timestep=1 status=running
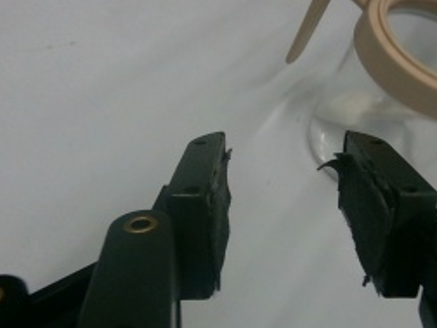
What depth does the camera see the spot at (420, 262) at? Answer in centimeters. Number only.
7.5
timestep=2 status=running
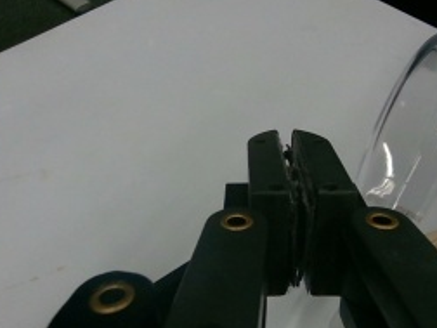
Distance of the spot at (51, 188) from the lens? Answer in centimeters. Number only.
26.0
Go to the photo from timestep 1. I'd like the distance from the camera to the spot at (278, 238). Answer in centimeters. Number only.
20.3
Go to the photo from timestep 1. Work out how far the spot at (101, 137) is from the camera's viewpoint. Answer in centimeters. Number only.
22.2
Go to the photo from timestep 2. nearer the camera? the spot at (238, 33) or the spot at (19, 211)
spot at (19, 211)
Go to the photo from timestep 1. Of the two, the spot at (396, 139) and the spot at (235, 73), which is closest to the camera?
spot at (396, 139)
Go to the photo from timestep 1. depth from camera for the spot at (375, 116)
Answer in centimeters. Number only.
17.8
